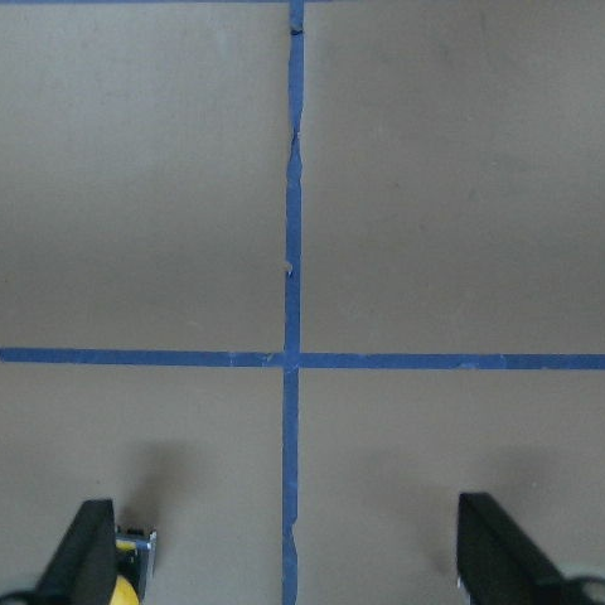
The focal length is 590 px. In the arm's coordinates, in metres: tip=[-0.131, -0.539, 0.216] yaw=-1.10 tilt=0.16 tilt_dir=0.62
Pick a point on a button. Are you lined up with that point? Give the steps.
Button: pixel (131, 565)
Going straight down, the gripper lands at: (267, 404)
Error right in the picture ≈ -0.086 m
Error up in the picture ≈ -0.091 m
Picture right, in the arm's axes = (cos(yaw), sin(yaw)) = (cos(-1.10), sin(-1.10)) = (0.454, -0.891)
Picture up, in the arm's axes = (-sin(yaw), cos(yaw)) = (0.891, 0.454)
Move = error right · picture right + error up · picture up = -0.086 · (0.454, -0.891) + (-0.091) · (0.891, 0.454) = (-0.120, 0.035) m
Target = tip + move = (-0.131, -0.539) + (-0.120, 0.035) = (-0.251, -0.504) m
Distance to move = √((-0.120)² + 0.035²) = 0.125 m
Lined up (within 0.02 m)? 0.125 ≥ 0.02, so no
